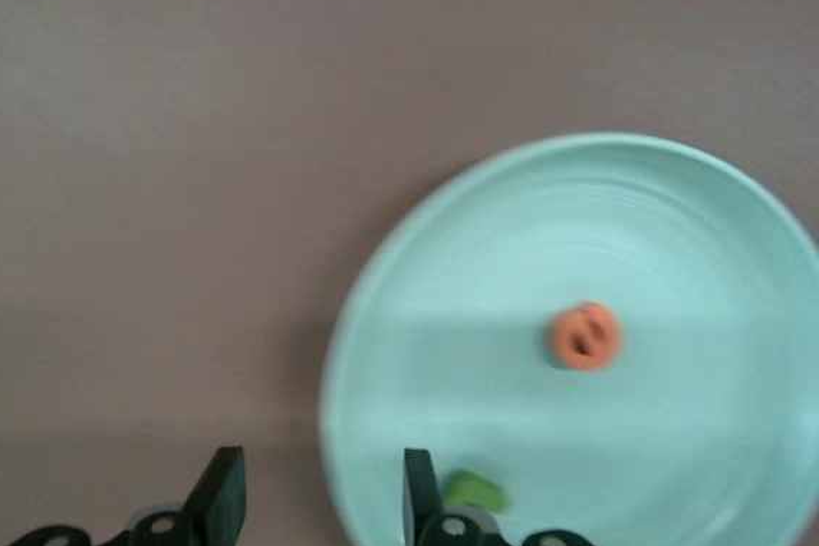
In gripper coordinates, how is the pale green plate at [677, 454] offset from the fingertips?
right: 14.1 cm / down: 2.1 cm / forward: 6.1 cm
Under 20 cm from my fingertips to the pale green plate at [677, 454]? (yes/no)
yes
